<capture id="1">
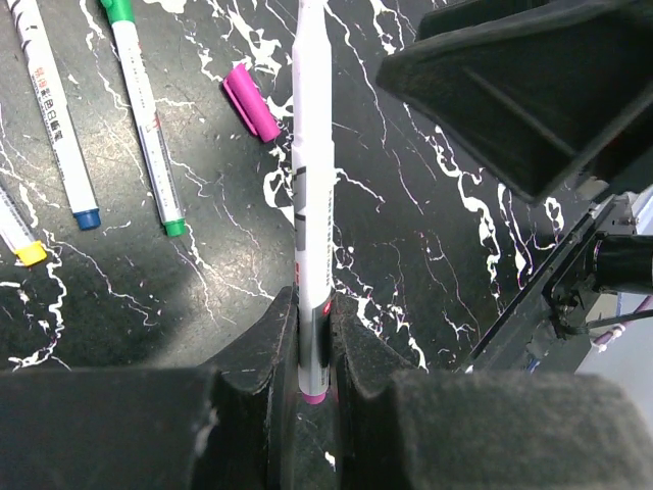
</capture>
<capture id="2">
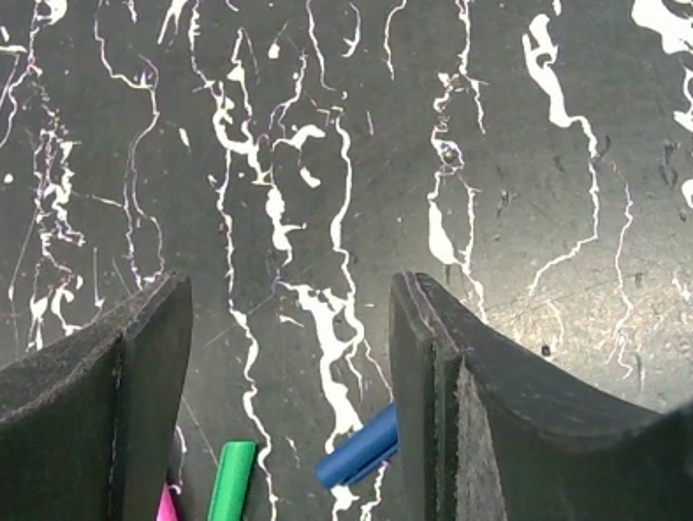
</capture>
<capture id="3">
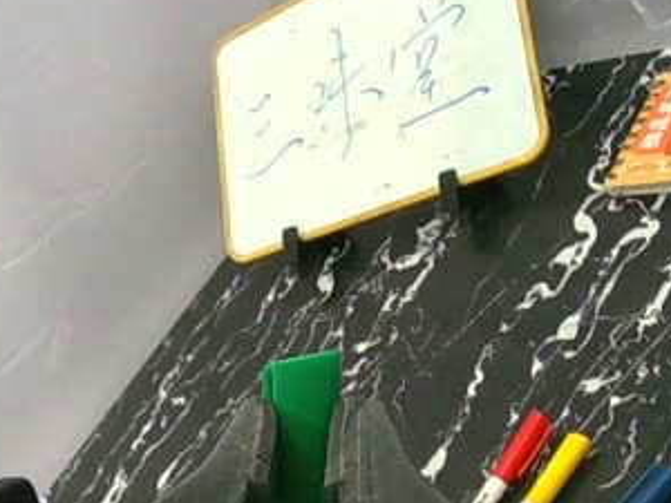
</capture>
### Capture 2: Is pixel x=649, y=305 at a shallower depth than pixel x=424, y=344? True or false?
false

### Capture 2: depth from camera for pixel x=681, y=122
approx. 26.8 centimetres

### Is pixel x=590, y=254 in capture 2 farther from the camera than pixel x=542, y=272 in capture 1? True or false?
false

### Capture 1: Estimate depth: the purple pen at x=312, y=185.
approx. 9.3 centimetres

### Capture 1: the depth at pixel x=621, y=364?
approx. 50.0 centimetres

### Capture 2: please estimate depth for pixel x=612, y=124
approx. 27.5 centimetres

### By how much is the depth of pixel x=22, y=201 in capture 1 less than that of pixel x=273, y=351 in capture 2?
12.6 centimetres

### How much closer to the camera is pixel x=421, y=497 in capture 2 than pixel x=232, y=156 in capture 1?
10.3 centimetres

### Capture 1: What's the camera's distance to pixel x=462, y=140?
approx. 15.1 centimetres

